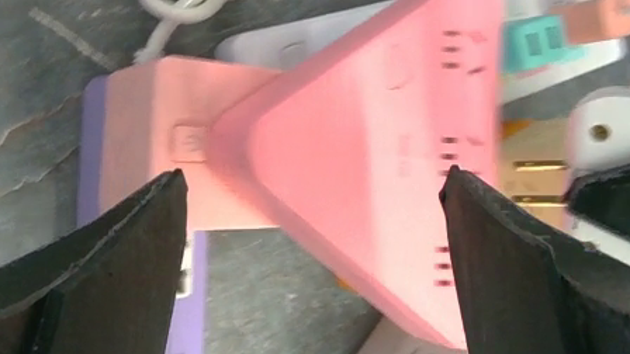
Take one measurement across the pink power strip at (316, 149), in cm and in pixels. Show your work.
True span: about 15.6 cm
Endpoints: (104, 134), (495, 163)
Span in pixels = sqrt((495 - 104)^2 + (163 - 134)^2) = 392 px
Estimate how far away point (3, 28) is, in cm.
26.2
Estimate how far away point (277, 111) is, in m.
0.191
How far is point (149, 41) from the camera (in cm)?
28.4
